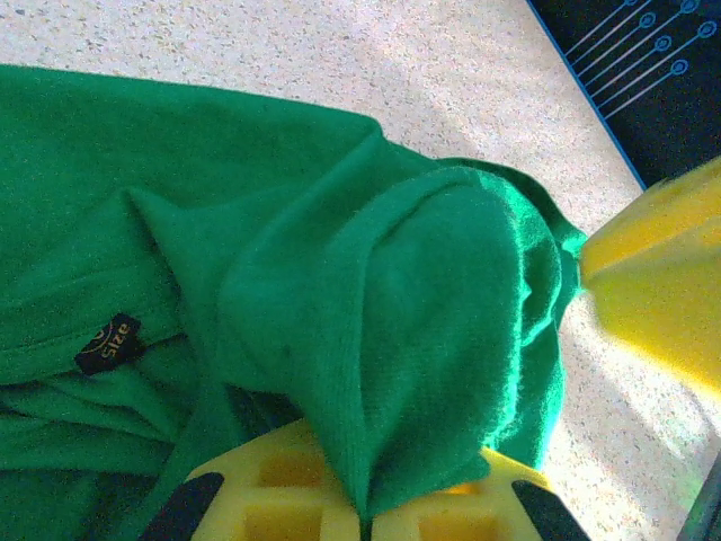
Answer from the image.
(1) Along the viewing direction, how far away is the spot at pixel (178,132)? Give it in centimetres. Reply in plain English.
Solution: I'd say 16.0 cm.
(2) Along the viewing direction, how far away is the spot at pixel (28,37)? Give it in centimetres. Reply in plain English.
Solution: I'd say 19.4 cm.
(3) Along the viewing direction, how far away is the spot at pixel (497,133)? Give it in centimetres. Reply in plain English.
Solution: I'd say 39.7 cm.
